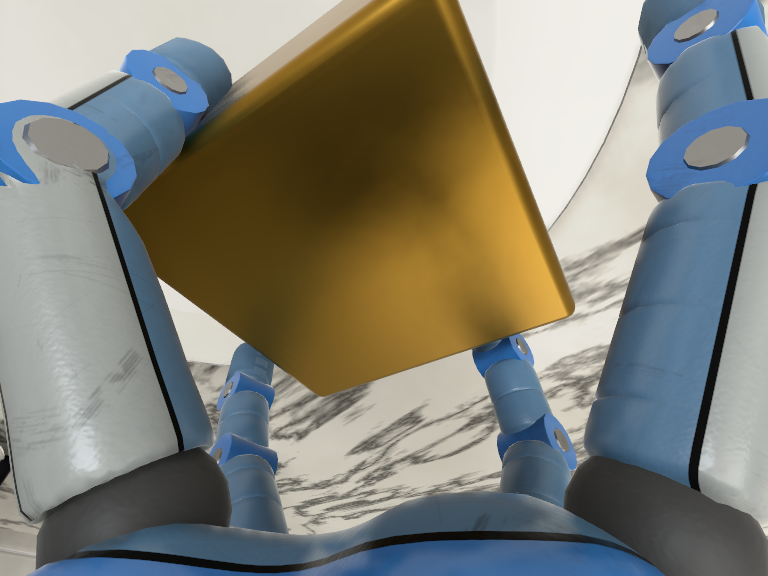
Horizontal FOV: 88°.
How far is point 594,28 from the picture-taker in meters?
0.17

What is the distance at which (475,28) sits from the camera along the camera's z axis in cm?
17.1

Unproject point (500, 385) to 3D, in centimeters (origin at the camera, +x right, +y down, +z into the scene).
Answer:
(4.0, 3.3, 13.7)

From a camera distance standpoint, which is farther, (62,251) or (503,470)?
(503,470)

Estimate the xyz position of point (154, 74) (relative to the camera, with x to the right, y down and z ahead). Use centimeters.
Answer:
(-4.5, -4.2, 7.9)

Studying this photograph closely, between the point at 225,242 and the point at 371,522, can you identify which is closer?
the point at 371,522

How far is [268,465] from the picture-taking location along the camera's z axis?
0.13 m

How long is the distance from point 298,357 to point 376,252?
5.4 cm

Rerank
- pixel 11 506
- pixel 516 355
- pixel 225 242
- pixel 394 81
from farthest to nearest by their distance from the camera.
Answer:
pixel 11 506, pixel 516 355, pixel 225 242, pixel 394 81

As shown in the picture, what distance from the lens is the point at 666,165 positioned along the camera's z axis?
0.198ft

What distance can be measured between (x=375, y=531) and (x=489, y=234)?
0.08 metres

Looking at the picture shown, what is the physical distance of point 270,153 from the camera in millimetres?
86

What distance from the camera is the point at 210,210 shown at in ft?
0.32

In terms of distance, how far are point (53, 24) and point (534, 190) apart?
24.1 centimetres

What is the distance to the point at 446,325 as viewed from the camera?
12.5 cm

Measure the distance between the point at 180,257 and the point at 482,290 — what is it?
83 millimetres

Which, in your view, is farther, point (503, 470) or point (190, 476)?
point (503, 470)

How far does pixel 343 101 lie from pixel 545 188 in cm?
17.3

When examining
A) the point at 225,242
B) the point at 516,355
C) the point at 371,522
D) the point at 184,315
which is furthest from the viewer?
the point at 184,315

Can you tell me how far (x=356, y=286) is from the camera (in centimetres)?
11.3

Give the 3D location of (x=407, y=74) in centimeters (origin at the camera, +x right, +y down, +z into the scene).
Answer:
(0.4, -4.0, 7.5)

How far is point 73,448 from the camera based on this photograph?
0.133 feet
